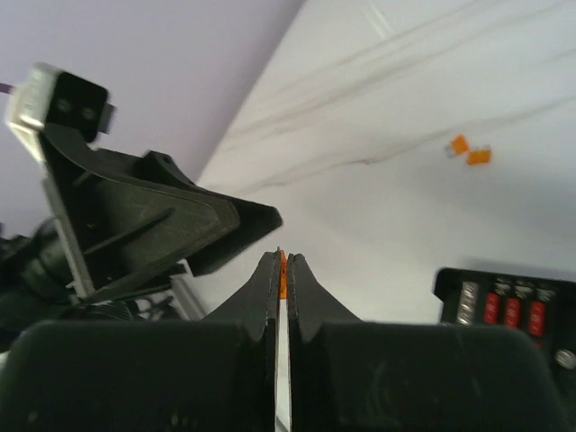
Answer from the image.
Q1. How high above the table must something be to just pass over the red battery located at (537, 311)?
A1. It reaches 3.1 centimetres.

